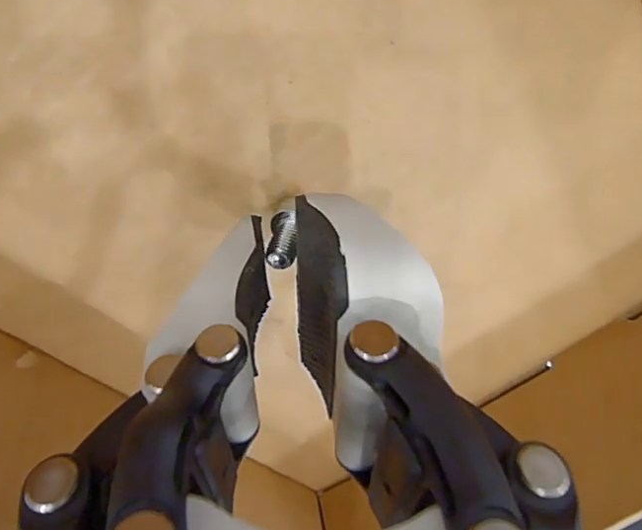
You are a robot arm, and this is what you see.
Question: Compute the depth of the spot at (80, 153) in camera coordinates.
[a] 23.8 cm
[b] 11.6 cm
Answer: [b] 11.6 cm

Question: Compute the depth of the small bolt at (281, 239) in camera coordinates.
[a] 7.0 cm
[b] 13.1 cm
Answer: [b] 13.1 cm

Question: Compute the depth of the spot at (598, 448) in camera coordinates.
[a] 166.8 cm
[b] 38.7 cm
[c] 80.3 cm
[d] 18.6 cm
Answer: [d] 18.6 cm

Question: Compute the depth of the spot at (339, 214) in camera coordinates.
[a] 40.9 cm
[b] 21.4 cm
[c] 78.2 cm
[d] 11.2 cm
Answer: [d] 11.2 cm

